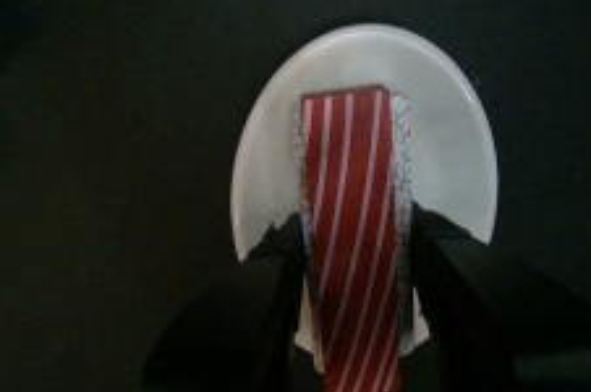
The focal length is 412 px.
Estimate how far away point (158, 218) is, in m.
0.161
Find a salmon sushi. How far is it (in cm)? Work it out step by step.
Location: (356, 241)
Edges: (307, 247), (409, 240)
Size in the image = sqrt((409 - 307)^2 + (247 - 240)^2) = 102 px
Real size: about 3.2 cm
Distance from the camera = focal length * real size / size in the image = 412 * 3.2 / 102 = 12.9 cm
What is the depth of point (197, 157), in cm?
15.8
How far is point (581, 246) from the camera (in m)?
0.180
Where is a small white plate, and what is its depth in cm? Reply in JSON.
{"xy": [445, 137], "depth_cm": 15.4}
